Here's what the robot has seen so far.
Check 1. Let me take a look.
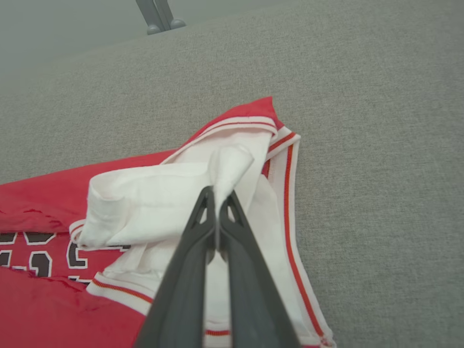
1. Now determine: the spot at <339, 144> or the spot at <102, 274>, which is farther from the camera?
The spot at <339, 144>
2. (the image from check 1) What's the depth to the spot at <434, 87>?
22.0 centimetres
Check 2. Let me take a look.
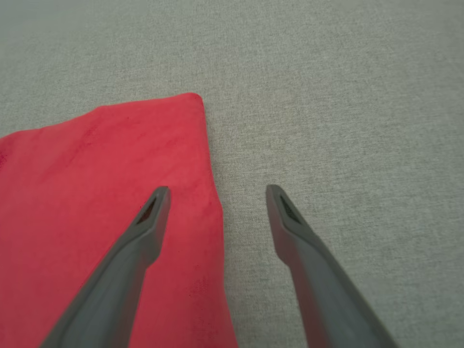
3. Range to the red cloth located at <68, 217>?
14.1 centimetres
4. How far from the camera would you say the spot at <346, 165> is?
16.3 centimetres
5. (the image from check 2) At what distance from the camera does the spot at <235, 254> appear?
14.7 centimetres
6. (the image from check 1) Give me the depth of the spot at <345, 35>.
26.8 centimetres
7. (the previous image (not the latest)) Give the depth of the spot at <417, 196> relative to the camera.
18.2 centimetres
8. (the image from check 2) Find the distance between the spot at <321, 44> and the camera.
20.6 centimetres
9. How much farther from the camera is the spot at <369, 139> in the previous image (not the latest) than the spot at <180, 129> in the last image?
4.5 centimetres
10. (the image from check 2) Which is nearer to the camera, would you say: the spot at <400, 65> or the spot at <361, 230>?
The spot at <361, 230>
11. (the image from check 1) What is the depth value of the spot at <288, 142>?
21.1 centimetres
